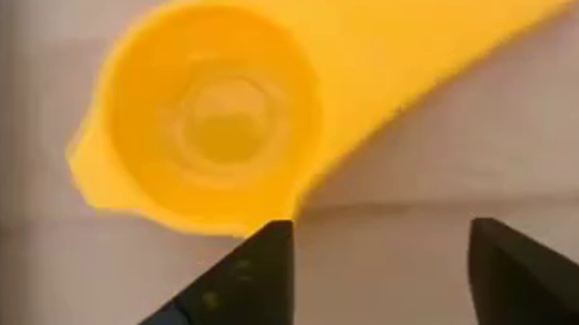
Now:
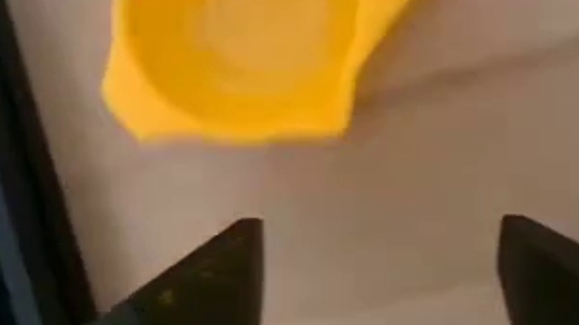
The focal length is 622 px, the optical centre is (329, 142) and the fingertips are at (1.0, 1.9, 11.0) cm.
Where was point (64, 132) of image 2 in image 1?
[6, 176]
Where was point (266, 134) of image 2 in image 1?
[213, 226]
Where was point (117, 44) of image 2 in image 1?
[94, 116]
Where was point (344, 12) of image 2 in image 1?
[305, 133]
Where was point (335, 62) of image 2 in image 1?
[289, 171]
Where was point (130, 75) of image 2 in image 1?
[100, 147]
